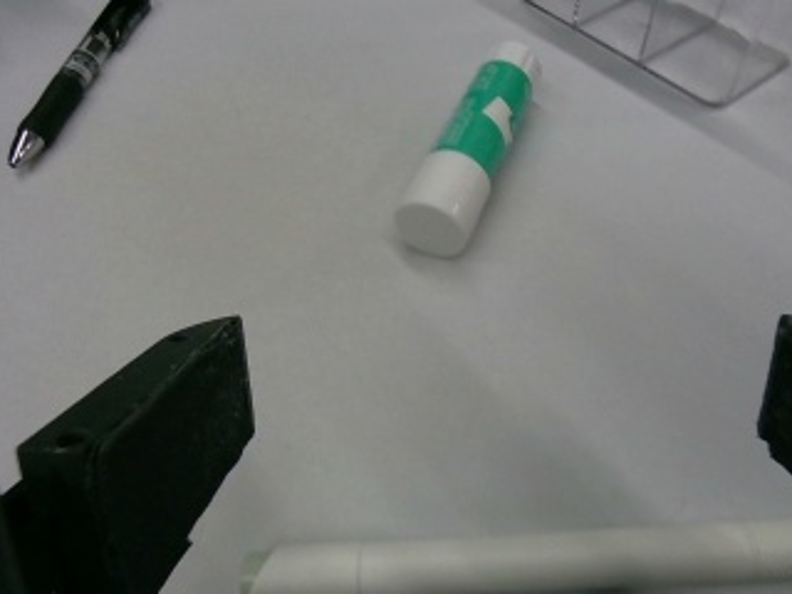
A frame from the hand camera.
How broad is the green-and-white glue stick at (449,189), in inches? 0.9 inches
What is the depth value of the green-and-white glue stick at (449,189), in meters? 0.177 meters
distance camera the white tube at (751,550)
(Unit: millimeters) 131 millimeters
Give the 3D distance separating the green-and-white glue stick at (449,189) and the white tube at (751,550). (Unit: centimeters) 13.1 centimeters
